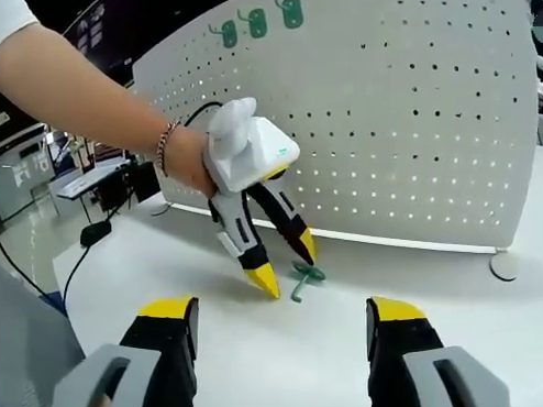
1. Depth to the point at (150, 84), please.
approximately 40.3 centimetres
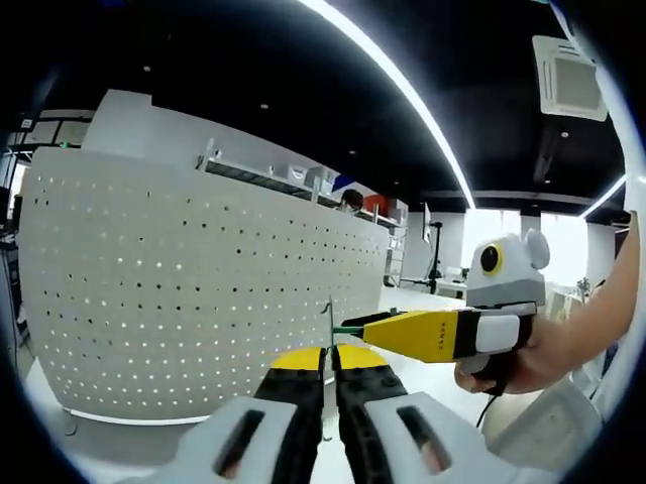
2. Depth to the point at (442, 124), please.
approximately 227.1 centimetres
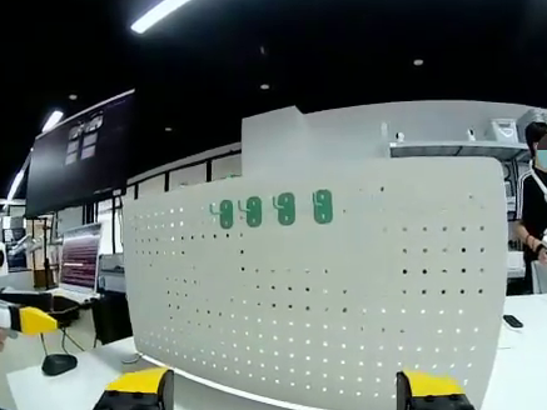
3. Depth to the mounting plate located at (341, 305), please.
approximately 31.9 centimetres
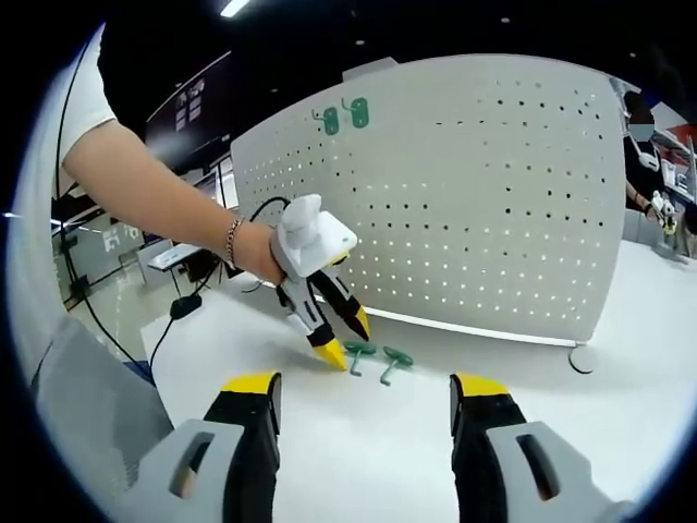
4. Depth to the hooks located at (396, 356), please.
approximately 27.5 centimetres
